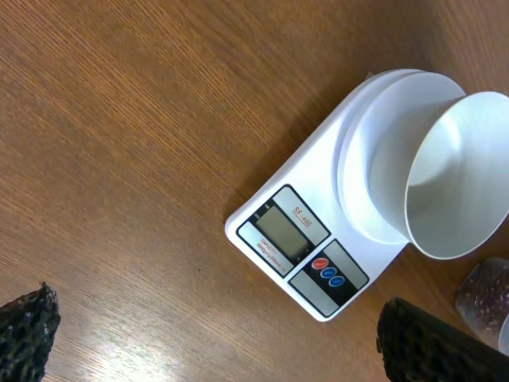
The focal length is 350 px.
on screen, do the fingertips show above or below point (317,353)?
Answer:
Above.
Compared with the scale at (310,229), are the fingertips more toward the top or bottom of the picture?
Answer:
Bottom.
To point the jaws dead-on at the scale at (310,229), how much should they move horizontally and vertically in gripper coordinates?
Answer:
Right by 71 millimeters, down by 80 millimeters.
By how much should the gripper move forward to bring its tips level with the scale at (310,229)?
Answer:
Around 169 millimeters.
